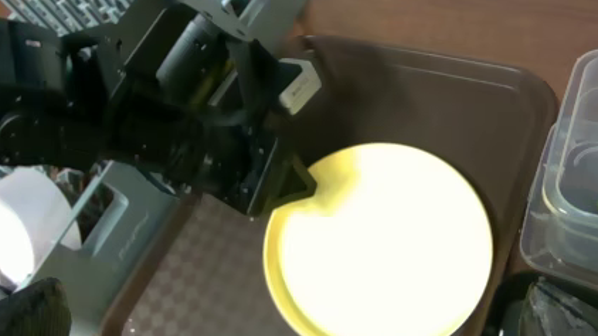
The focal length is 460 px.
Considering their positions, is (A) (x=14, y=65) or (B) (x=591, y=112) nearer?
(A) (x=14, y=65)

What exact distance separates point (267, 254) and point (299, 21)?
0.307m

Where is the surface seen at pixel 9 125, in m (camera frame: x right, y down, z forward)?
(-0.146, -0.021, 0.225)

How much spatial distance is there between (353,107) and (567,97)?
21.0 cm

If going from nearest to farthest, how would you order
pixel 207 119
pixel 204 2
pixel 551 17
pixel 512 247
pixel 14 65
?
pixel 14 65 < pixel 204 2 < pixel 207 119 < pixel 512 247 < pixel 551 17

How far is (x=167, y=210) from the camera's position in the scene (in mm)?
469

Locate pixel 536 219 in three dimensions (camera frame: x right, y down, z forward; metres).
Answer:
(0.186, 0.040, 0.364)

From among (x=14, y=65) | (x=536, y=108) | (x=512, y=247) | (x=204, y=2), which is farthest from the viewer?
(x=536, y=108)

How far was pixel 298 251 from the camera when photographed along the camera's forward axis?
0.414 metres

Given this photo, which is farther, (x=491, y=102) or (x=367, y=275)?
(x=491, y=102)

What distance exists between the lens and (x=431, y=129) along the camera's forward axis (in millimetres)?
437

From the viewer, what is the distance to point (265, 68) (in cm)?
35.0

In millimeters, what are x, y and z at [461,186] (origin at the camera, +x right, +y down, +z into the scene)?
(137, 15, 393)

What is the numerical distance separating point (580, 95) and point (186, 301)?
35.5 centimetres

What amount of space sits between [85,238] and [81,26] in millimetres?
407

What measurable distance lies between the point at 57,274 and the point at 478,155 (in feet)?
1.231

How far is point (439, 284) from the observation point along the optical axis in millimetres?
365

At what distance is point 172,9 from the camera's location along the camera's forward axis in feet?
0.815

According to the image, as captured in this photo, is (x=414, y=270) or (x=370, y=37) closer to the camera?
(x=414, y=270)

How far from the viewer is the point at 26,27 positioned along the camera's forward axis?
0.263 metres

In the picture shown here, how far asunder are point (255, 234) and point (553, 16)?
1.213ft

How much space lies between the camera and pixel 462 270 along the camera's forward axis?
364 mm

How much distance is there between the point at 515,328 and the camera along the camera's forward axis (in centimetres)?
33.1
